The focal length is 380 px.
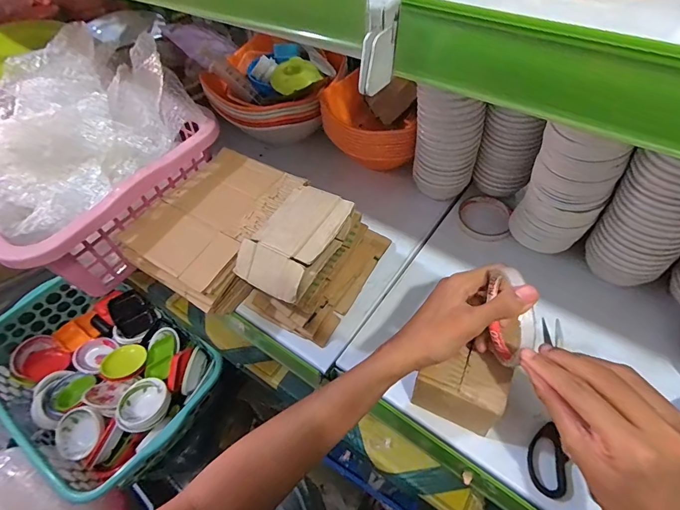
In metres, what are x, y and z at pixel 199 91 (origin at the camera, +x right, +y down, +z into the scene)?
(-0.259, -0.300, 0.704)

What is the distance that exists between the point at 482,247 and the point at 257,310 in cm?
33.4

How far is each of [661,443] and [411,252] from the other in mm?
368

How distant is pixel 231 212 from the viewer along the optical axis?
493mm

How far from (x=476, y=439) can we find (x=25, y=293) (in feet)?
3.01

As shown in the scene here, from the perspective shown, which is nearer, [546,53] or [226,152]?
[546,53]

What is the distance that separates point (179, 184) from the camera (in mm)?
537

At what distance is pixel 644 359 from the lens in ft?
1.50

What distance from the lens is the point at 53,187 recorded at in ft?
1.60

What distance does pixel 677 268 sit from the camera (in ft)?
1.52

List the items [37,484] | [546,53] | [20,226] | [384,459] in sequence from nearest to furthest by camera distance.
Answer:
[546,53] → [20,226] → [384,459] → [37,484]

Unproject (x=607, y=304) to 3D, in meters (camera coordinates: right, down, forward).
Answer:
(0.361, 0.067, 0.517)

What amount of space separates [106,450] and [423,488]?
0.56 meters

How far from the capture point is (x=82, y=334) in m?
0.89

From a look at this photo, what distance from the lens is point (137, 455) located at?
634mm

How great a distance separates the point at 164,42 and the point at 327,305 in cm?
68.8

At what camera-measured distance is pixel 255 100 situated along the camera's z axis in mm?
666

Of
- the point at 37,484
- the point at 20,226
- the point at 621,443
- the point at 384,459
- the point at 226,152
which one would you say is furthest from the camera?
the point at 37,484

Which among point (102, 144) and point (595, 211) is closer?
point (595, 211)

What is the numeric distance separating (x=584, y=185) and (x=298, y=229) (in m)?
0.33

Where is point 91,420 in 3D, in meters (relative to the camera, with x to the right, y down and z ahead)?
(-0.470, 0.312, 0.725)

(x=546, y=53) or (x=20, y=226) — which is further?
(x=20, y=226)

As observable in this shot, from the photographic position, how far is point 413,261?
0.55 metres
